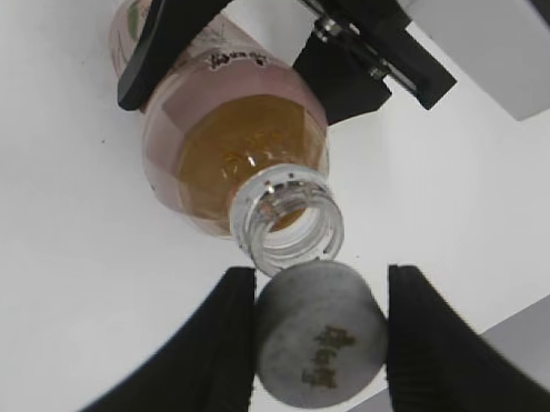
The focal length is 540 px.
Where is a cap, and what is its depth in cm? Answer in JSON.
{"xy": [321, 334], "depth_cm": 10.9}
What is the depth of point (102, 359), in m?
0.375
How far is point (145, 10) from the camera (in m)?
0.256
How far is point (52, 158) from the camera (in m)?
0.307
